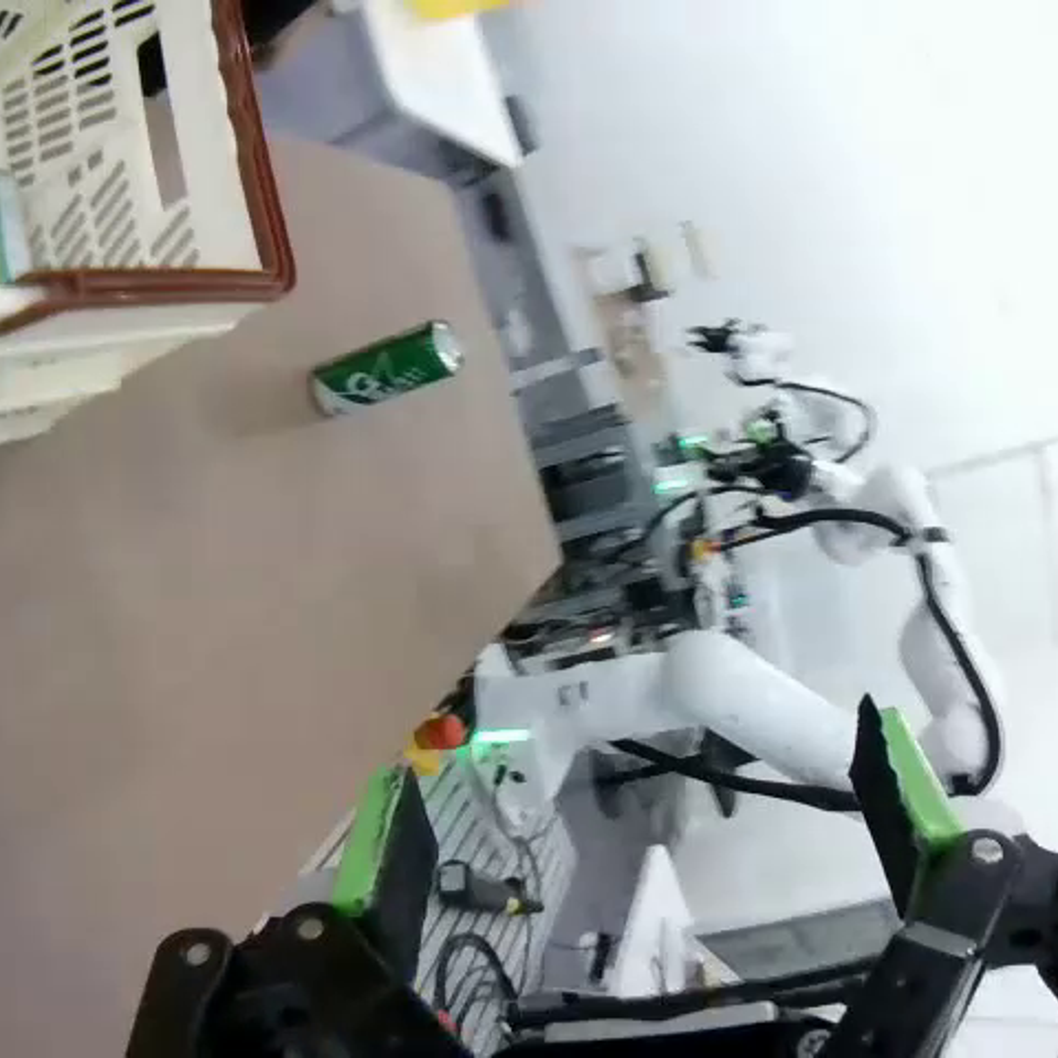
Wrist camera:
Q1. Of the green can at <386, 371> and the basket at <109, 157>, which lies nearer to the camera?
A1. the basket

